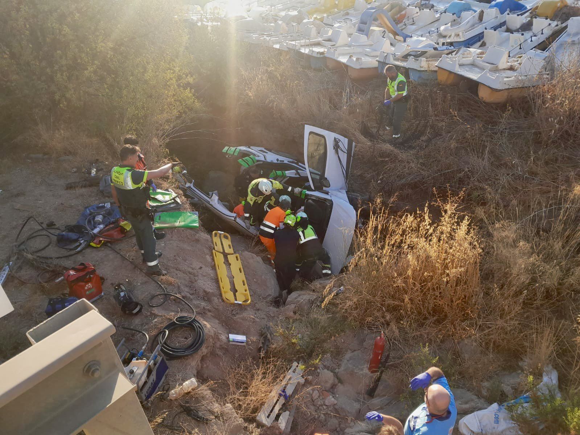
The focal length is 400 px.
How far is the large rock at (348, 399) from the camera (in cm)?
424.2
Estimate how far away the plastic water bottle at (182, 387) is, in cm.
376.4
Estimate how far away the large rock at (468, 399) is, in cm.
388.3
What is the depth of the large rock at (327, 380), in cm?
437.5
